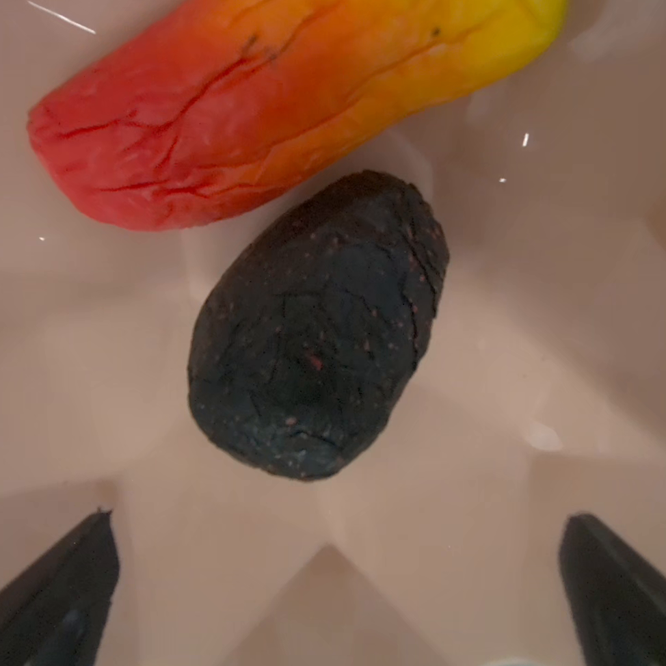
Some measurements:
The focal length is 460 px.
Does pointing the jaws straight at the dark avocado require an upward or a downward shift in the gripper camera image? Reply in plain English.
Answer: Camera frame says up.
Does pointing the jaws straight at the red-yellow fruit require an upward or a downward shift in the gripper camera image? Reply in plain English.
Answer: Camera frame says up.
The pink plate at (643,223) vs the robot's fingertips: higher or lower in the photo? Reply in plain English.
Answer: The pink plate at (643,223) is higher in the photo.
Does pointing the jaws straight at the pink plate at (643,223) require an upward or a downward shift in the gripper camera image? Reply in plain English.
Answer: Camera frame says up.
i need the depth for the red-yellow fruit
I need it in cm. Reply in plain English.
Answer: Close to 8.8 cm.
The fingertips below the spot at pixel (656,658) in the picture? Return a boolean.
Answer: False.
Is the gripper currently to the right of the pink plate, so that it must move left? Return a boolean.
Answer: False
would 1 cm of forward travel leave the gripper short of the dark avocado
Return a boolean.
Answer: True
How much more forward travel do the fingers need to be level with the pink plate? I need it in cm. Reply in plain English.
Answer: 4.8 cm or so.
